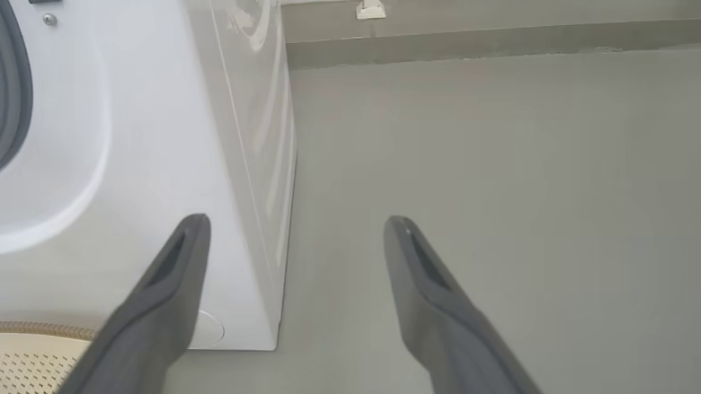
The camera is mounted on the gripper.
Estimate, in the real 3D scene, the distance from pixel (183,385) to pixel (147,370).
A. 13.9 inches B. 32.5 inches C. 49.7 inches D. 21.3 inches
D.
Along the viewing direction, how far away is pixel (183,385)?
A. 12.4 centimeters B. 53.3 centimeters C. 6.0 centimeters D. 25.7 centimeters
B.
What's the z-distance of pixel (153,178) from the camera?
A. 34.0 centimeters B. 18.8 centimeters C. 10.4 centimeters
A.
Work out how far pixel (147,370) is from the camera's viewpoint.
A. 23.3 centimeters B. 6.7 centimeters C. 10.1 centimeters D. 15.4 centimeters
B.
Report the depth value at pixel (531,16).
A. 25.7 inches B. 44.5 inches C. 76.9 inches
B.
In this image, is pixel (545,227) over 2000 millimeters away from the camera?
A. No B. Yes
A.
